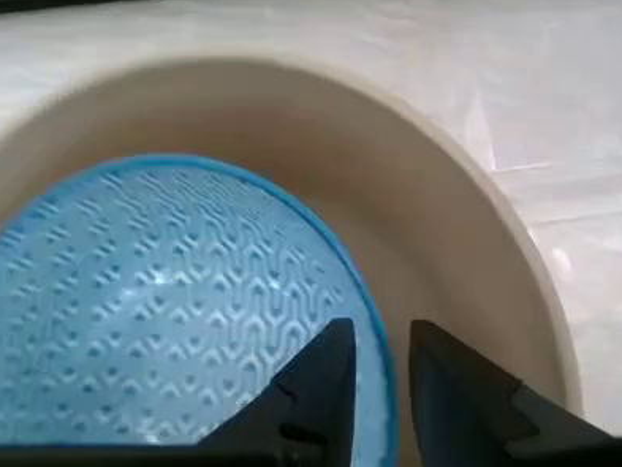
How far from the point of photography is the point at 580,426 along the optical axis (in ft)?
0.197

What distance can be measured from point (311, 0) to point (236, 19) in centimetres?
3.3

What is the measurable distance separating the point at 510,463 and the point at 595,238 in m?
0.157

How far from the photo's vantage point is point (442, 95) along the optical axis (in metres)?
0.202

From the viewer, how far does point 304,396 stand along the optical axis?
0.069m

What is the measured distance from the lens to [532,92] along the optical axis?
198 mm

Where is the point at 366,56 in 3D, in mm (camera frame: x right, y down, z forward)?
(22, -71, 208)

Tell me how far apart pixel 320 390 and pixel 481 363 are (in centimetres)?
2.7

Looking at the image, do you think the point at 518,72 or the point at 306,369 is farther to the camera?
the point at 518,72

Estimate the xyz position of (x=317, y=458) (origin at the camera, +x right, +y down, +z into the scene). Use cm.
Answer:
(0.1, 2.4, 5.3)

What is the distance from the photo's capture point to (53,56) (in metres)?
0.243

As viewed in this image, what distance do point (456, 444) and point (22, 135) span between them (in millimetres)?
132

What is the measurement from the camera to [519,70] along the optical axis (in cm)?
20.0

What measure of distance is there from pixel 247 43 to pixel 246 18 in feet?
0.040

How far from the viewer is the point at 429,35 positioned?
8.12 inches

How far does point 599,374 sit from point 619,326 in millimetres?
19

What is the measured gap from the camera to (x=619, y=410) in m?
0.167

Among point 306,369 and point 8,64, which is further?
point 8,64

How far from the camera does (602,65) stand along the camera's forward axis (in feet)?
0.647

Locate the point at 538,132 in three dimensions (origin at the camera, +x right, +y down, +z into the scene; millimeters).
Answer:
(88, -39, 195)
